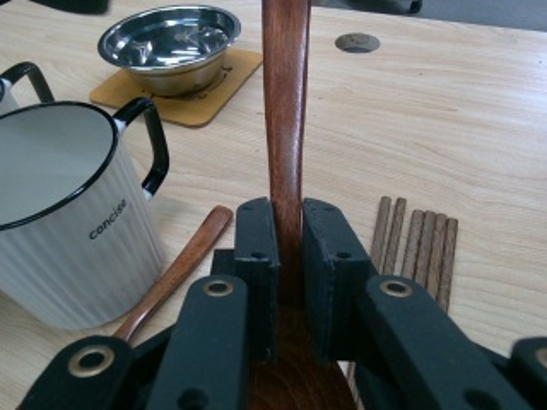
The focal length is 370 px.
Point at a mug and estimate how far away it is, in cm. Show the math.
Position in the image: (29, 197)
Opposite edges: (37, 105), (45, 322)
Span in pixels = √((45 − 37)² + (322 − 105)²) = 217 px
Physical span ≈ 11.3 cm
Depth = focal length × physical span / span in pixels = 370 × 11.3 / 217 = 19.3 cm
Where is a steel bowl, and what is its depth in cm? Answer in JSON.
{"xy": [168, 43], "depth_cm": 39.4}
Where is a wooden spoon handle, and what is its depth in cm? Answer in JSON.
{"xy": [207, 234], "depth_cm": 24.4}
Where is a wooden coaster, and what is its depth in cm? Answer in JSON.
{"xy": [190, 110], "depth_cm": 34.3}
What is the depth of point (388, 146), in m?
0.30
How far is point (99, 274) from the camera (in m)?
0.18
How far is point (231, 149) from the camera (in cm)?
30.9
